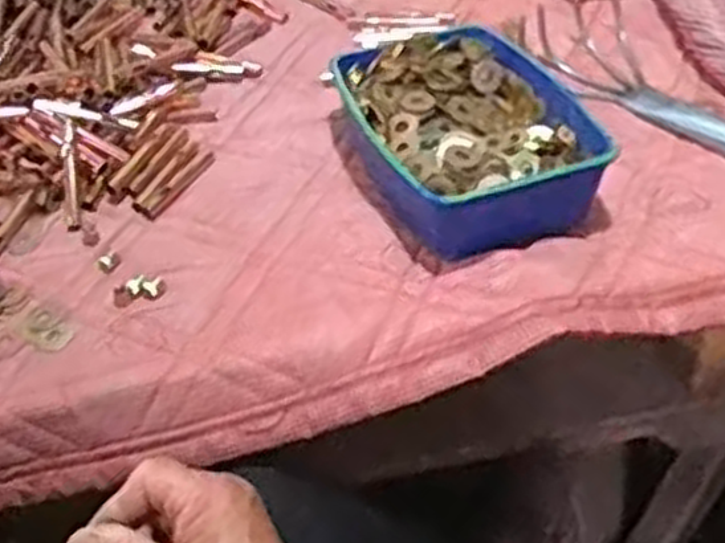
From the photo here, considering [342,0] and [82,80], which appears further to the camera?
[342,0]

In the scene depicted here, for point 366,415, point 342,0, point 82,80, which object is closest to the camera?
point 366,415

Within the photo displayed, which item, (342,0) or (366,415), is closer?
(366,415)

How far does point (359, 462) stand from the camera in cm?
73.1

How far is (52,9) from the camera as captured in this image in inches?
36.07

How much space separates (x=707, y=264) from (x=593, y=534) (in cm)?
47.7

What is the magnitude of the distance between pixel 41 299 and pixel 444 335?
0.271 meters

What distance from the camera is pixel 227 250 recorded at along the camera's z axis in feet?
2.319

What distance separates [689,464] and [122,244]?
1.889 feet

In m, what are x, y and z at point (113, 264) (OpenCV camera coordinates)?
(-0.176, -0.005, 0.689)

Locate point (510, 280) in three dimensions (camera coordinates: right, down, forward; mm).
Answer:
(93, 4, 677)

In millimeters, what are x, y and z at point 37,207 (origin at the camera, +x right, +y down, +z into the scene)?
(-245, -47, 727)

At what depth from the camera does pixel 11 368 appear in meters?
0.622

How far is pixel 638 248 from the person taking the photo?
0.701 metres

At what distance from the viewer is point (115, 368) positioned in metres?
0.626

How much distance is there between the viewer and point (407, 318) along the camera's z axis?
0.661 m

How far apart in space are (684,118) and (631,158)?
0.066 metres

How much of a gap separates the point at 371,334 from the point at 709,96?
374 millimetres

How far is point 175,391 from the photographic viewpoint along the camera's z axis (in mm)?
625

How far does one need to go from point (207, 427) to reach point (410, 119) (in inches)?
10.70

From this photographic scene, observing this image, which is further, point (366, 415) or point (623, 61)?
point (623, 61)

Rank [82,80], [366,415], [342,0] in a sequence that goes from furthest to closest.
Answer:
[342,0] → [82,80] → [366,415]

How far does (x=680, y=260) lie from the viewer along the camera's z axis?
2.284ft
